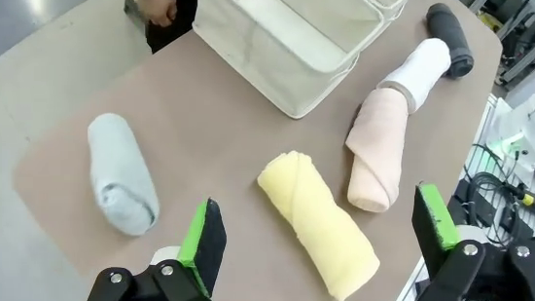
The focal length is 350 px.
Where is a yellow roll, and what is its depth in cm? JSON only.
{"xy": [341, 252], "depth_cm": 44.5}
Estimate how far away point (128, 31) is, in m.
1.63
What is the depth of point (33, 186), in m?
0.43
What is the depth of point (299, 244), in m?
0.51
